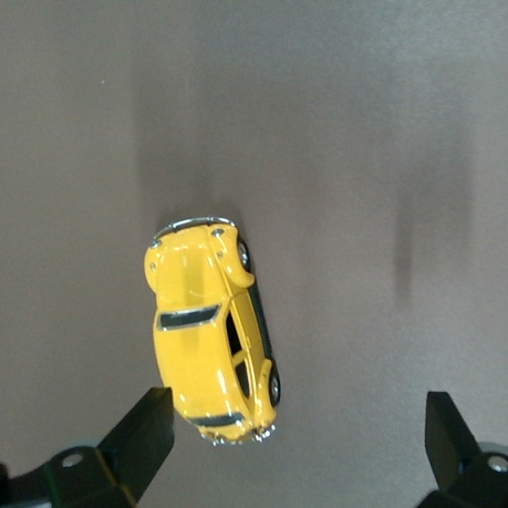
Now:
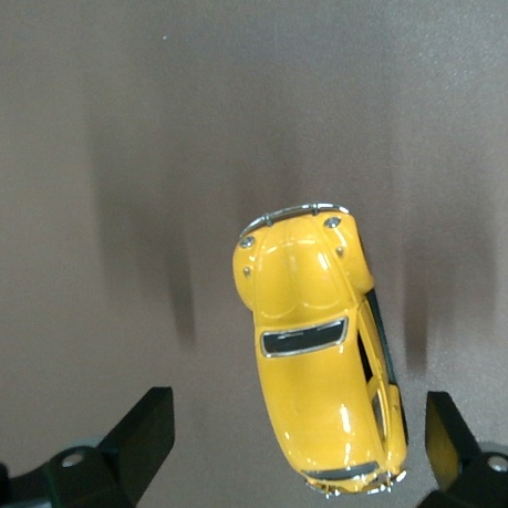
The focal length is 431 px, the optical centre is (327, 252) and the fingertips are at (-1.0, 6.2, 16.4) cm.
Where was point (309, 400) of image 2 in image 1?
[188, 363]
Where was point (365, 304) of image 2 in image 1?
[243, 294]
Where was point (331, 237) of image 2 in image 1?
[215, 243]
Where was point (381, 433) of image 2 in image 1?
[245, 392]
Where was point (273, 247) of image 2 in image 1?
[173, 249]
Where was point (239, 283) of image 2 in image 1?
[147, 274]
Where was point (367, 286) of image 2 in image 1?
[244, 281]
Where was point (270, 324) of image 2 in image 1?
[166, 306]
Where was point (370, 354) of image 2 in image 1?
[240, 332]
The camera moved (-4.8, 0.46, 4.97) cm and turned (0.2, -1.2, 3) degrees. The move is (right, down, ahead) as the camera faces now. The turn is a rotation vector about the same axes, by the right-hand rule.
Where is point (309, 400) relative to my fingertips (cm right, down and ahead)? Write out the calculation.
Same point in image 1: (188, 363)
Lens distortion: small
Corrected for the turn = (188, 363) rotated by (-0.2, 1.2, -3) degrees = (204, 371)
Shift in x = 204 - 309 = -105 px
Pixels from centre = 204 - 327 = -123 px
Depth = (focal length · move right - pixels from centre · move ahead) / shift = (431 · (-4.8) - (-123) · 4.97) / (-105) = (-2068.8 - (-611.31)) / (-105) = -1457.49 / (-105) = 13.9 cm
Right of the camera = (x - centre x) · depth / focal length = (309 - 327) · 13.9 / 431 = -0.6 cm
Down from the camera = (y - centre y) · depth / focal length = (400 - 252) · 13.9 / 431 = 4.8 cm
Offset = (right, down, depth) - fingertips = (-0.6, 4.8, 13.9) - (-1.0, 6.2, 16.4) = (0.4, -1.4, -2.5) cm
Between the fingers? maybe
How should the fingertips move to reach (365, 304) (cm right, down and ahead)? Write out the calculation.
Same point in image 1: (243, 294)
Lens distortion: small
Corrected for the turn = (243, 294) rotated by (-0.2, 1.2, -3) degrees = (255, 299)
Shift in x = 255 - 365 = -110 px
Pixels from centre = 255 - 327 = -72 px
Depth = (focal length · move right - pixels from centre · move ahead) / shift = (431 · (-4.8) - (-72) · 4.97) / (-110) = (-2068.8 - (-357.84)) / (-110) = -1710.96 / (-110) = 15.6 cm
Right of the camera = (x - centre x) · depth / focal length = (365 - 327) · 15.6 / 431 = 1.4 cm
Down from the camera = (y - centre y) · depth / focal length = (304 - 252) · 15.6 / 431 = 1.9 cm
Offset = (right, down, depth) - fingertips = (1.4, 1.9, 15.6) - (-1.0, 6.2, 16.4) = (2.4, -4.3, -0.8) cm
Between the fingers? no
